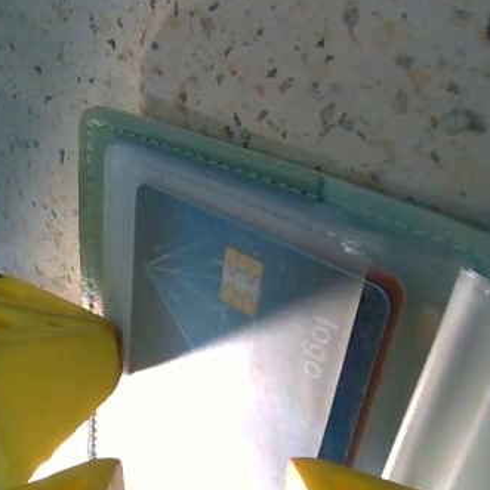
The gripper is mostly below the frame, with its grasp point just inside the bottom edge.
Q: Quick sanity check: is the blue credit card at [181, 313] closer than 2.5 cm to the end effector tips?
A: Nope.
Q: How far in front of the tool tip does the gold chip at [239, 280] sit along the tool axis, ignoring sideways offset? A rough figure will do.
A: 2 cm.
